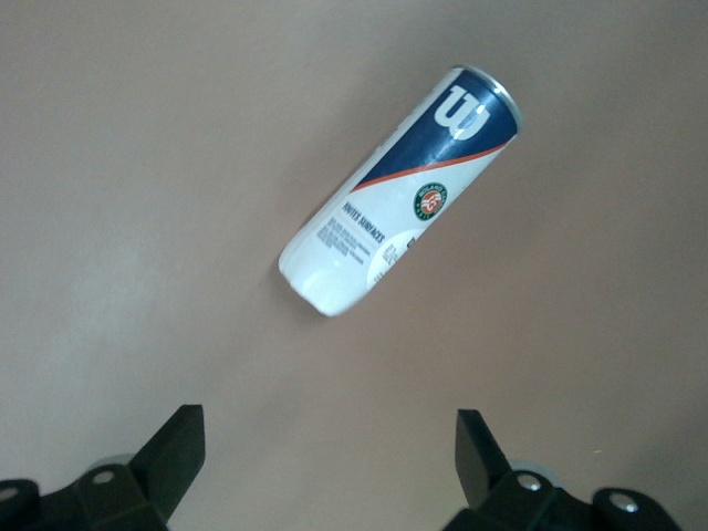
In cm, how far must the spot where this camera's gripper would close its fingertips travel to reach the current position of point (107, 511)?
8.7

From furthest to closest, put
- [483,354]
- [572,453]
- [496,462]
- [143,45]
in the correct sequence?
[572,453]
[483,354]
[143,45]
[496,462]

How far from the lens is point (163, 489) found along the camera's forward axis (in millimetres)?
120

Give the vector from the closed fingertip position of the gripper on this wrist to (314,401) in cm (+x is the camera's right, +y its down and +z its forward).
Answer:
(-3.2, 6.7, 26.1)

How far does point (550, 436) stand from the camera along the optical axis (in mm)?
500

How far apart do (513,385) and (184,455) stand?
41.0 centimetres

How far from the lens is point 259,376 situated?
1.333 feet

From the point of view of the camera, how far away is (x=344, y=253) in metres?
0.317

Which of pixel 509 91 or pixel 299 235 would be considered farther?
pixel 509 91

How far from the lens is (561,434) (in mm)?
502

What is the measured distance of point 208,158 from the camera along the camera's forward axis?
0.346 m

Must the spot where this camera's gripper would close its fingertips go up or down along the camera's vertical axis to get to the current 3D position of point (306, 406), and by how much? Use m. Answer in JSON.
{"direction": "down", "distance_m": 0.073}

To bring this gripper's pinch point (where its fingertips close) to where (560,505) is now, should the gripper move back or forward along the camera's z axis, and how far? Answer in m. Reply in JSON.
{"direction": "back", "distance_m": 0.064}

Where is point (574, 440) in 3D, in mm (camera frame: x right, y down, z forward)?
(260, 204, 510)

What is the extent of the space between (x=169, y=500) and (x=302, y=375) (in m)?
0.293

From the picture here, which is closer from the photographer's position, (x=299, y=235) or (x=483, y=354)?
(x=299, y=235)

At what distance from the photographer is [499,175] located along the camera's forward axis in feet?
1.313

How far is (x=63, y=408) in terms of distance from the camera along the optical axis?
377 mm

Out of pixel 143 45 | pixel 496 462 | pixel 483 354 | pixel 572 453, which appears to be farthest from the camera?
pixel 572 453

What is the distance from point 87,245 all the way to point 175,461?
0.284 meters

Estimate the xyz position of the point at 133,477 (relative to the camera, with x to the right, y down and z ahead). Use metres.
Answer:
(-0.056, 0.051, 0.105)

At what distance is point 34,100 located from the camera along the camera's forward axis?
0.312m

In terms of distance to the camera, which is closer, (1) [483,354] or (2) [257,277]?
(2) [257,277]

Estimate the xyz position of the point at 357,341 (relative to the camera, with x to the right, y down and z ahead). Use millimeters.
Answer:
(0, 69, 417)

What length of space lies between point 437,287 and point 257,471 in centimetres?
26.1

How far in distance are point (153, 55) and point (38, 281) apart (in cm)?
20.2

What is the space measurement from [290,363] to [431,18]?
328 millimetres
